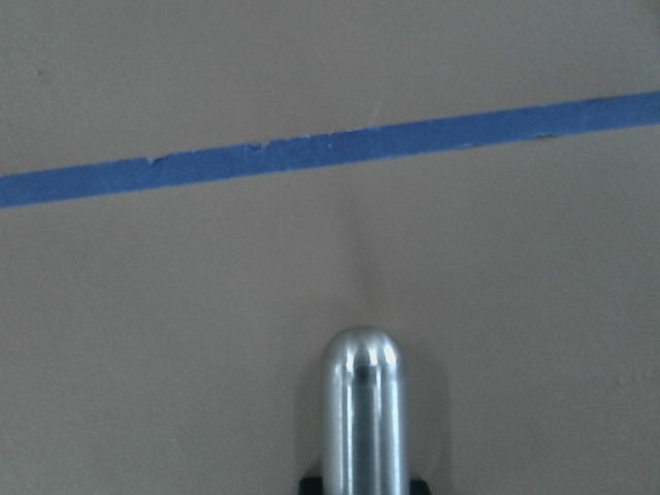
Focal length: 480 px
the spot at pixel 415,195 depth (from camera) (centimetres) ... 14.9
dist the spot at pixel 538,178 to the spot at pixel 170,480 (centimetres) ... 15.0
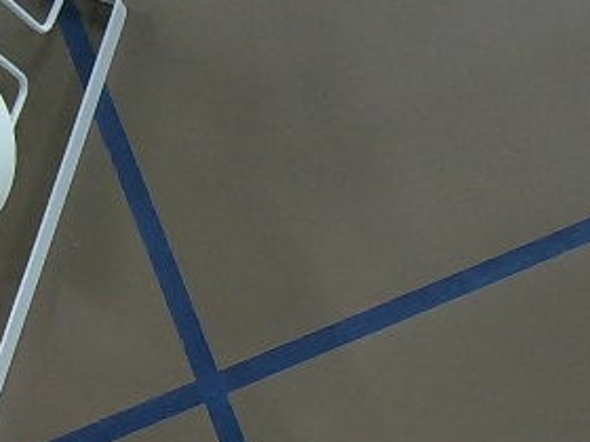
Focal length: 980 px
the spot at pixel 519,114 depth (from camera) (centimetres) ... 42.8
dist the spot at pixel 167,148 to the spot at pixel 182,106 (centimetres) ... 2.0
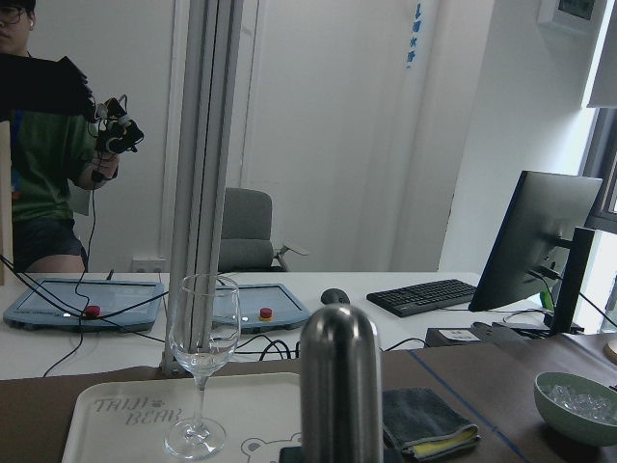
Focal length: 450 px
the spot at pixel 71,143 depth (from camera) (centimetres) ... 150.7
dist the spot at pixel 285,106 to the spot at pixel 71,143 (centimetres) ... 135.7
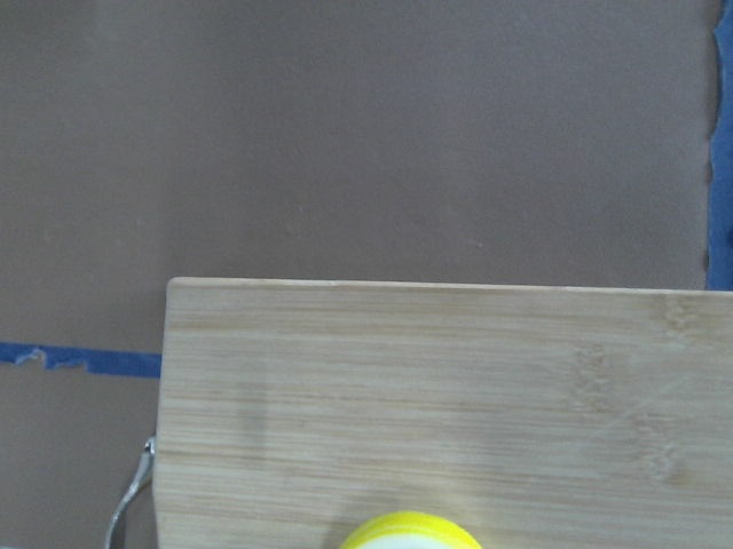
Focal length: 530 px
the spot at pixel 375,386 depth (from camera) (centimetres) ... 19.8
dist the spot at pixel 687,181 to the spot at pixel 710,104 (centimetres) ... 3.0
